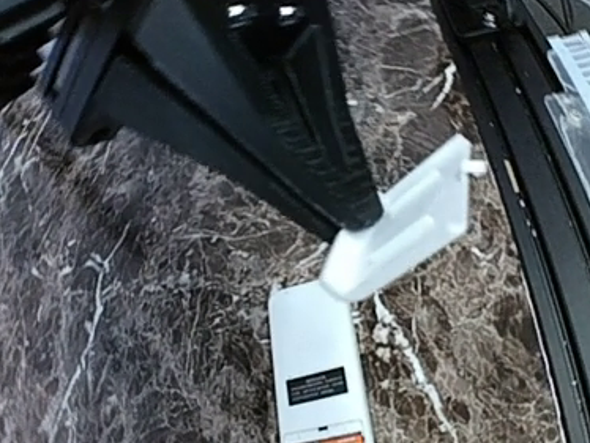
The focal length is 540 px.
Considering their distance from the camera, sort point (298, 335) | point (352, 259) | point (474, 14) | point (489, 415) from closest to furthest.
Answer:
point (352, 259), point (489, 415), point (298, 335), point (474, 14)

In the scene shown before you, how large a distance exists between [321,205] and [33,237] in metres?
0.47

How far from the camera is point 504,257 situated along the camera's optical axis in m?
0.33

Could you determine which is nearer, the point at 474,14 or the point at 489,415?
the point at 489,415

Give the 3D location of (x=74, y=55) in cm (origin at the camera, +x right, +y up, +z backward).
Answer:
(-6.5, 4.8, -14.4)

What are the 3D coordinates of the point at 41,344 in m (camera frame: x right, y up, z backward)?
(-0.222, -0.108, -0.433)

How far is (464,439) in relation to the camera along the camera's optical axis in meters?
0.28

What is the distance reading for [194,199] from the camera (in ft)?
1.52

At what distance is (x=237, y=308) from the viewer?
1.264 feet

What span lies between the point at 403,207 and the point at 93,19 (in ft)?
0.32

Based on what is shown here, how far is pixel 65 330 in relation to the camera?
0.43m

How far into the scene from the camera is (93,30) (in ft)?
0.45

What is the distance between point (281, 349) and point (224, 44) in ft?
0.80

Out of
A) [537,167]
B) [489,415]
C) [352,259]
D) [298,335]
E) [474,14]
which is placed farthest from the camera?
[474,14]

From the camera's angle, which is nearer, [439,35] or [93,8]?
[93,8]

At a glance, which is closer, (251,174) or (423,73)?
(251,174)

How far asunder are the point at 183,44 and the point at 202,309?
29.6 cm

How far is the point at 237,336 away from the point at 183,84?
0.885 feet

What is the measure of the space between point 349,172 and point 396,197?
14mm

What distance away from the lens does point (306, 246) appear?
0.39 metres

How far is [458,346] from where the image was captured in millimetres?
313

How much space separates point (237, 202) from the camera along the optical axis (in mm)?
443

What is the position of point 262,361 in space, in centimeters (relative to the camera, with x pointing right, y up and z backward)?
(-2.2, -9.3, -35.4)
